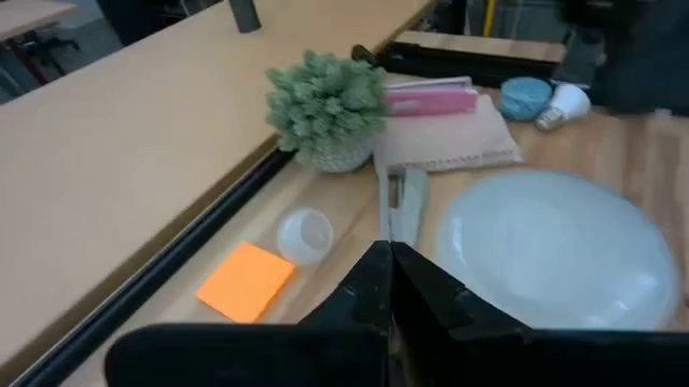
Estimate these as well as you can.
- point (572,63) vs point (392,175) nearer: point (392,175)
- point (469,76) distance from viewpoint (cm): 56.1
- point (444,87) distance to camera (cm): 49.9
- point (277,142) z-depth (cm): 56.6
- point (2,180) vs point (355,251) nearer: point (355,251)
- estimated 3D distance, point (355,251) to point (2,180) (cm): 62.4
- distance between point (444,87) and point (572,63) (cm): 20.1
